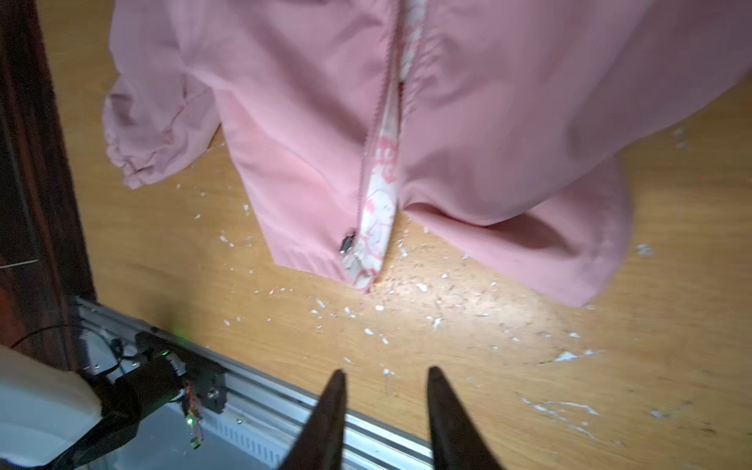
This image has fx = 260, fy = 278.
[INFO] gripper advance needed to reach the small metal zipper slider at (347, 245): 15 centimetres
[INFO] fingertip-to-small metal zipper slider at (347, 245) lateral offset: Left 3 centimetres
